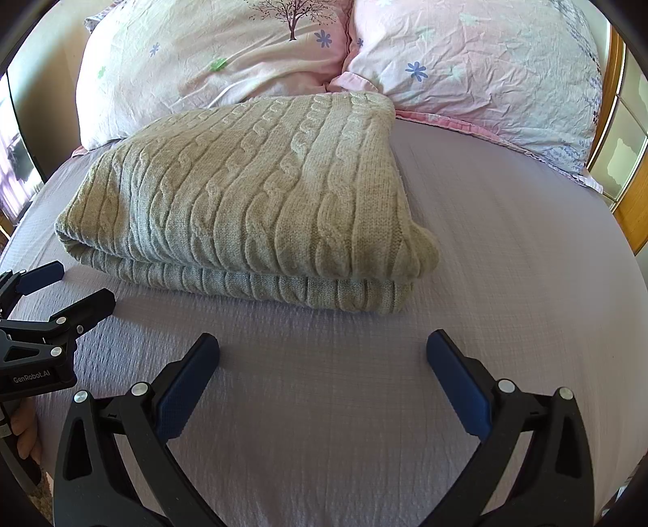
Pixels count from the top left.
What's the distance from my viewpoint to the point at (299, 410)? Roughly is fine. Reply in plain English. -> Its depth is about 93 millimeters.
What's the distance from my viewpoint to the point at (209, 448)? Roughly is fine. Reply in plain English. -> Its depth is about 80 millimeters.
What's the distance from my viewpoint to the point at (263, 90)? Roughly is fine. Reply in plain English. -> Its depth is about 235 millimeters.
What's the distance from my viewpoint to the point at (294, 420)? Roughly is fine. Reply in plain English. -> Its depth is about 90 millimeters.
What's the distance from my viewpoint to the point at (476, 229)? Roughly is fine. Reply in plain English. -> Its depth is about 153 millimeters.
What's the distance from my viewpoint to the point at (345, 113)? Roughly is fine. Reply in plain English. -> Its depth is about 131 millimeters.
